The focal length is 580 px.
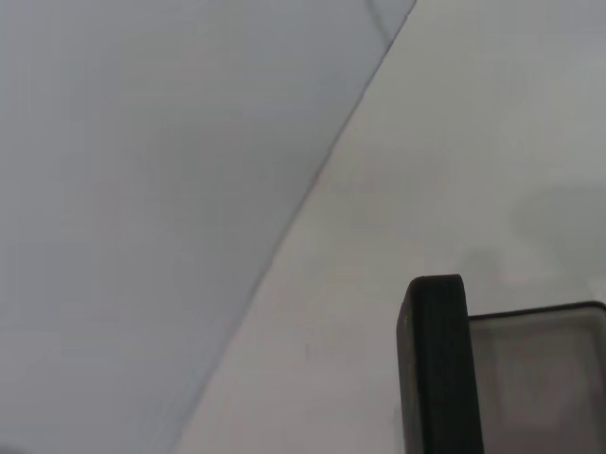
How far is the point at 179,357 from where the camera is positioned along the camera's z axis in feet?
1.33

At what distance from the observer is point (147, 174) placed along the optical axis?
34.6cm

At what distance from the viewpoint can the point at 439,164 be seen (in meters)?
0.42

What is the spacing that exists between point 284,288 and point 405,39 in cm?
24.0

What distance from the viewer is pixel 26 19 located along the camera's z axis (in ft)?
0.92

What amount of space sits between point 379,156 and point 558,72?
13.7 cm

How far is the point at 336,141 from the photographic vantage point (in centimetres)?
46.9

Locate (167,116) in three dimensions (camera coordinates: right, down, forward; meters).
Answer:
(-0.078, -0.068, 0.348)

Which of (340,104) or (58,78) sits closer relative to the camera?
(58,78)

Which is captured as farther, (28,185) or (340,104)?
(340,104)

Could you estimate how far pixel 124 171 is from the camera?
0.34 metres

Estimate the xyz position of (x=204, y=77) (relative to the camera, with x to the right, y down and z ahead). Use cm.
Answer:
(-5.8, -9.6, 36.2)

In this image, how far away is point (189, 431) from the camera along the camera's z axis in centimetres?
42.1

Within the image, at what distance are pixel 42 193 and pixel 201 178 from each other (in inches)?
4.01

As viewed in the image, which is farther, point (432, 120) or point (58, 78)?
point (432, 120)

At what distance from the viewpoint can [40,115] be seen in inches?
11.51

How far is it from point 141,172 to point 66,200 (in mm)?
47

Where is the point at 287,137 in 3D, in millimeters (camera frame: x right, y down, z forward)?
(-7, -68, 426)

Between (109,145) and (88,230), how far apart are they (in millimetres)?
50

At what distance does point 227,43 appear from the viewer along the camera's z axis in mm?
371

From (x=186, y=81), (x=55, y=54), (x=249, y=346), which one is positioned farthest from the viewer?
(x=249, y=346)

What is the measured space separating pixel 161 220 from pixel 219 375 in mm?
135

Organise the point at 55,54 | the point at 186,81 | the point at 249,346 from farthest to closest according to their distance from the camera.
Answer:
the point at 249,346 → the point at 186,81 → the point at 55,54
